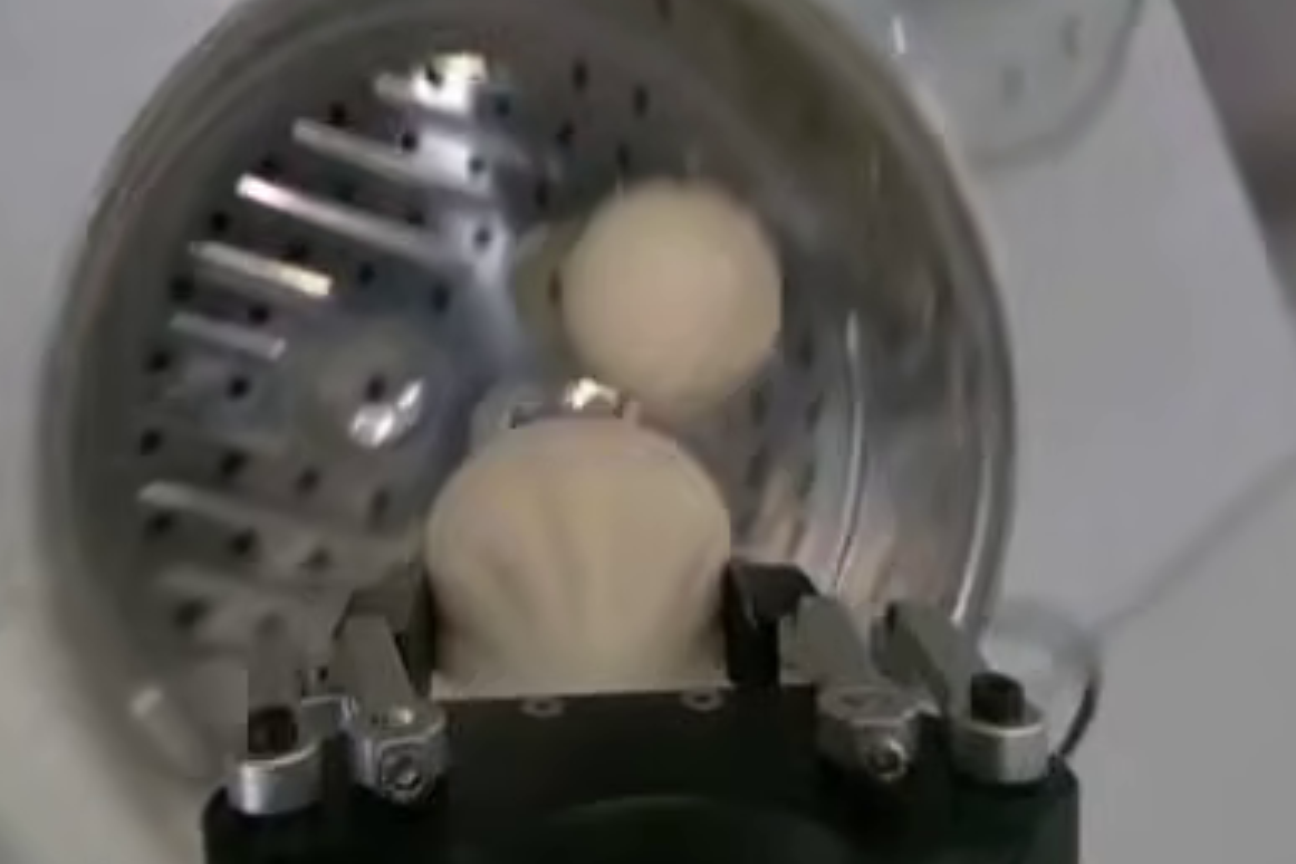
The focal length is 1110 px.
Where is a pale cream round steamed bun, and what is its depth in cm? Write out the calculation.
Position in the image: (668, 272)
Endpoints: (593, 216), (749, 373)
Size in the image = √((749 − 593)² + (373 − 216)²) = 221 px
True size ≈ 7.4 cm
Depth = focal length × true size / size in the image = 1110 × 7.4 / 221 = 37.2 cm
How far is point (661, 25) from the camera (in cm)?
36.6
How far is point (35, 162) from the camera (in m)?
0.455
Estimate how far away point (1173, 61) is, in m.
0.707
